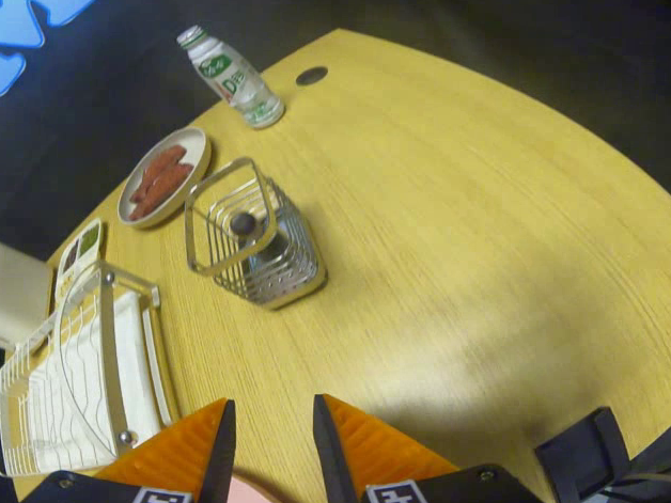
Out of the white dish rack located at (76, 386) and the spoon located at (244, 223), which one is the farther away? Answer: the white dish rack
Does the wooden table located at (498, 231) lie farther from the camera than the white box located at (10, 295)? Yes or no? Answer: no
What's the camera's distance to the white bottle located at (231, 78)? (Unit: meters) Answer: 0.367 m
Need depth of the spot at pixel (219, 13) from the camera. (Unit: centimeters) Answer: 46.6 cm
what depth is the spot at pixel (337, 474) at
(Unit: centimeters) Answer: 8.3 cm
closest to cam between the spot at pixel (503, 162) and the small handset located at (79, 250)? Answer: the spot at pixel (503, 162)
